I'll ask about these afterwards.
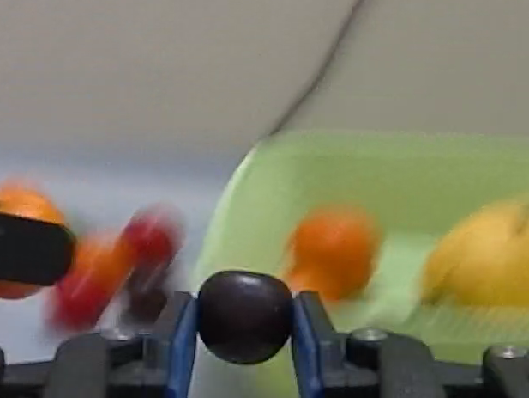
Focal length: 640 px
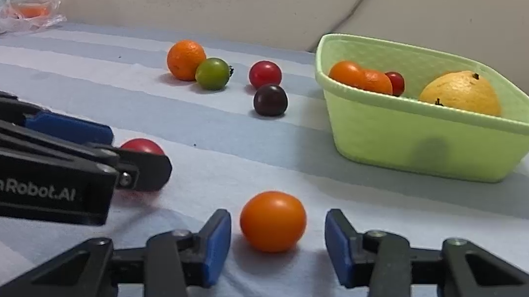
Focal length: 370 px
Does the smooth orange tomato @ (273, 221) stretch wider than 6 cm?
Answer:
No.
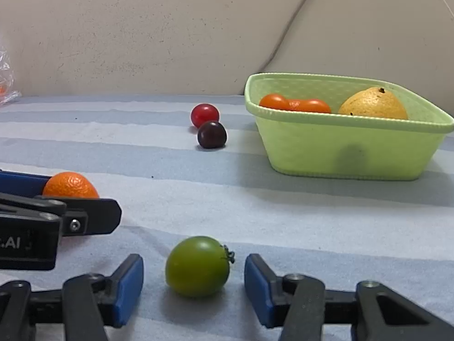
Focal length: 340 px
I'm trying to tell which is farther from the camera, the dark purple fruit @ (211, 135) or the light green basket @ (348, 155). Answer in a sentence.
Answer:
When the dark purple fruit @ (211, 135) and the light green basket @ (348, 155) are compared by camera distance, the farther is the dark purple fruit.
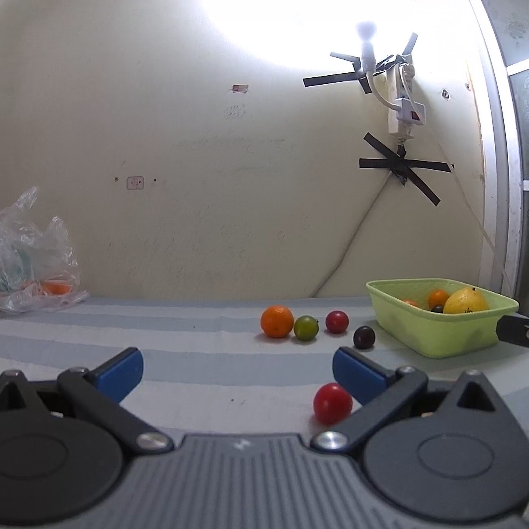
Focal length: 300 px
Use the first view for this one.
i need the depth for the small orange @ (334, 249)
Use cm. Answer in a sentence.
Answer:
The small orange @ (334, 249) appears at a camera distance of 27.5 cm.
